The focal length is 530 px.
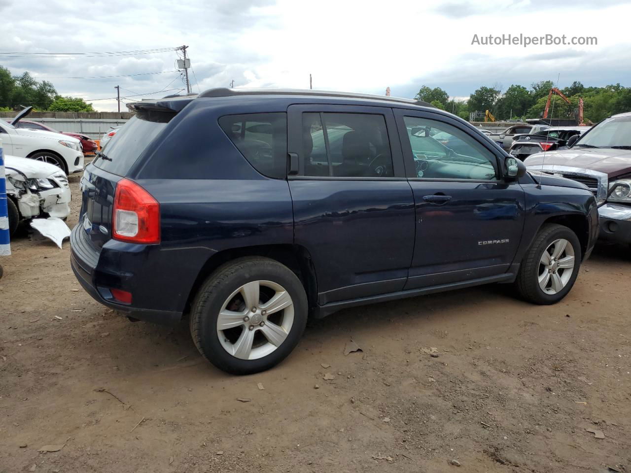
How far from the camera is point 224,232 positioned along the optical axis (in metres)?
3.18

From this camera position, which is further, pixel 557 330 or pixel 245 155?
pixel 557 330

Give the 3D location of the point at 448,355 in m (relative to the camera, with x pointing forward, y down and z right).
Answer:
(3.86, 0.86, 0.96)

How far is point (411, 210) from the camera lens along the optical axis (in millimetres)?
3863

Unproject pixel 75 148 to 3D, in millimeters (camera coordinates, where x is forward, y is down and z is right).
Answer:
(12477, -2079, -5635)

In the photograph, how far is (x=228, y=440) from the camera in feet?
9.18

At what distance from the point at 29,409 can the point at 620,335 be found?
431 centimetres

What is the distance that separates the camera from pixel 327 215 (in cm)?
351

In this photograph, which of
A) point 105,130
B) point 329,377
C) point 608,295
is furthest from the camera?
point 105,130

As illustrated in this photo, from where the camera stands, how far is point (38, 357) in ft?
12.1

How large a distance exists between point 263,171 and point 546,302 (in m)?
3.04

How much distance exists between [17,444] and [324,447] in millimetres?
1582

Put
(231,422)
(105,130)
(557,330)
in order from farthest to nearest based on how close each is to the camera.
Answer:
(105,130) → (557,330) → (231,422)

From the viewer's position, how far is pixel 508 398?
10.7ft

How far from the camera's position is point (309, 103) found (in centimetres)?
364

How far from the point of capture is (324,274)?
11.9 ft

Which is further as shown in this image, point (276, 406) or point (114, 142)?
point (114, 142)

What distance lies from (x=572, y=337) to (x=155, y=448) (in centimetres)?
326

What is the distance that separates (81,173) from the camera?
1471 centimetres

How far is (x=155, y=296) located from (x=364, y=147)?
1.78 m

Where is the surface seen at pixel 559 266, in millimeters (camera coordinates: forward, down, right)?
(4883, 274, 2241)

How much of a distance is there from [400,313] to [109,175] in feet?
8.64

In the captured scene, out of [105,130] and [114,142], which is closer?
[114,142]
